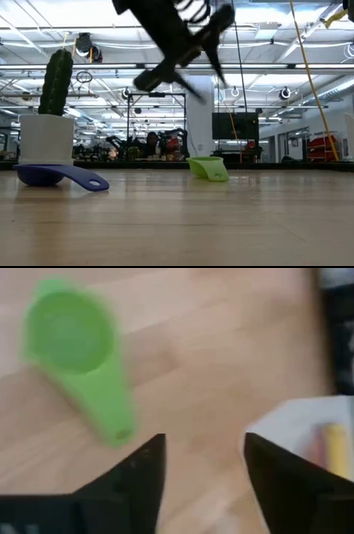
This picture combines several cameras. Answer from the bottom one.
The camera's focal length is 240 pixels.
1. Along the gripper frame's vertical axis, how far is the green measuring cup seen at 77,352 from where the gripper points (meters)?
up by 0.030
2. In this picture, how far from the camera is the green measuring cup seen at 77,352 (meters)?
0.182
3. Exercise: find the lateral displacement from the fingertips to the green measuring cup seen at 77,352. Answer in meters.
left by 0.091
